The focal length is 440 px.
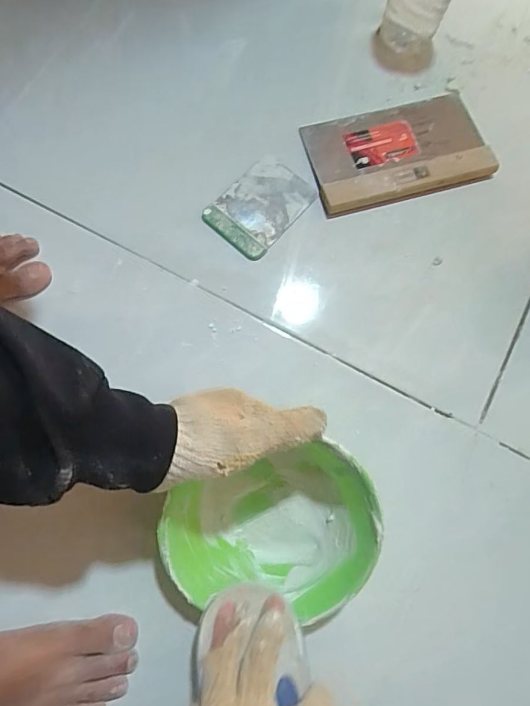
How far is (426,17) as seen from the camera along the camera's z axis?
489 millimetres

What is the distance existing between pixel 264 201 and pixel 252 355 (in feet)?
0.563

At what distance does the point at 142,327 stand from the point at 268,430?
0.701ft

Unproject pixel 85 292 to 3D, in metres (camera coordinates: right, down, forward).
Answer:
(-0.186, -0.063, 0.458)

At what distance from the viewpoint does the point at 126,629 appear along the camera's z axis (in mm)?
377

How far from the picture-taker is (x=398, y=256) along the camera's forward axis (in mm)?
474

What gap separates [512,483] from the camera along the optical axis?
0.434m

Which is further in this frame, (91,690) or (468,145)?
(468,145)

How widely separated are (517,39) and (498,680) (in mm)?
704

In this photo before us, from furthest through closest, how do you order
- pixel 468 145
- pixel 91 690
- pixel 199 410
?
pixel 468 145, pixel 91 690, pixel 199 410

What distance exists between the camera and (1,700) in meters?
0.340

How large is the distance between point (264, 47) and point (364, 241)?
0.933ft

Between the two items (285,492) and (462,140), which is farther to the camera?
(462,140)

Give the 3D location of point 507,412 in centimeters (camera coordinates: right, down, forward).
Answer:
(24.2, 5.9, 43.9)

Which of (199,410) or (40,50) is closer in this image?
(199,410)

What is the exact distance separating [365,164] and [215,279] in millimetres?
210

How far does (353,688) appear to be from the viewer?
0.404 m

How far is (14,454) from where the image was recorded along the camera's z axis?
9.50 inches

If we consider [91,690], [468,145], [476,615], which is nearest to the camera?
[91,690]

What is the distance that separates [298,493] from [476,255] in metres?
0.312

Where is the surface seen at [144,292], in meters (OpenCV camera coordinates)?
(-0.125, -0.063, 0.458)

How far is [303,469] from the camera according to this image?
1.255 feet

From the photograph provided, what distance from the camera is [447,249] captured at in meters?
0.472
